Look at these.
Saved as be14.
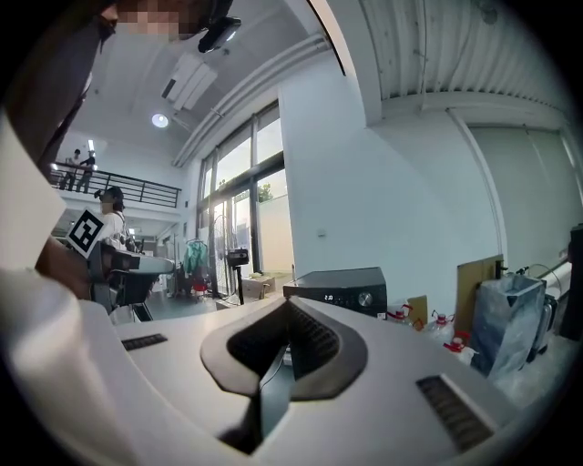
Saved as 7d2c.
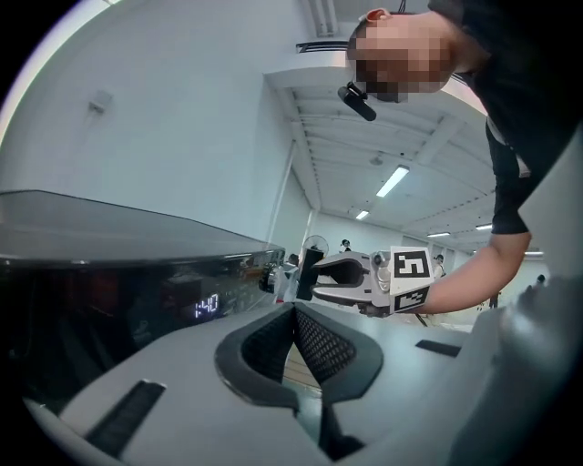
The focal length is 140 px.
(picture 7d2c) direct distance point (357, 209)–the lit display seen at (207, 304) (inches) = 219
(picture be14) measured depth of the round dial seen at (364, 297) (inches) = 23
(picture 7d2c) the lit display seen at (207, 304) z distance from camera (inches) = 5
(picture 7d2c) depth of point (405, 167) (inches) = 63
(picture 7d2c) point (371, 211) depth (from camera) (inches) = 185
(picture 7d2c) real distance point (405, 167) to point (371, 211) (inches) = 134
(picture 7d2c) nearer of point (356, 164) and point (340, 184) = point (356, 164)
